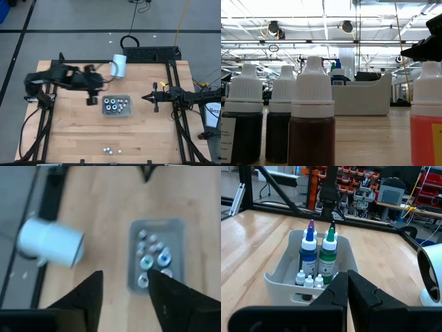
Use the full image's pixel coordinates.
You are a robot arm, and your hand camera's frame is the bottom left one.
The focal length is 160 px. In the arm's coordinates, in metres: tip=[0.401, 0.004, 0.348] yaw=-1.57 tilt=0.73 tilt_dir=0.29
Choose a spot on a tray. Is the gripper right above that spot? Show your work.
Tray: at (133, 254)
Spot straight below the gripper: (146, 295)
Offset right in the picture ≈ -0.025 m
Offset up in the picture ≈ 0.112 m
Picture right, in the arm's axes = (cos(yaw), sin(yaw)) = (cos(-1.57), sin(-1.57)) = (0.001, -1.000)
Picture up, in the arm's axes = (-sin(yaw), cos(yaw)) = (1.000, 0.001)
Move = offset right · picture right + offset up · picture up = -0.025 · (0.001, -1.000) + 0.112 · (1.000, 0.001) = (0.112, 0.025) m
Goal = tip + move = (0.401, 0.004) + (0.112, 0.025) = (0.513, 0.029) m
Distance to move = √(0.112² + 0.025²) = 0.115 m
Lined up (within 0.02 m)? 0.115 ≥ 0.02, so no
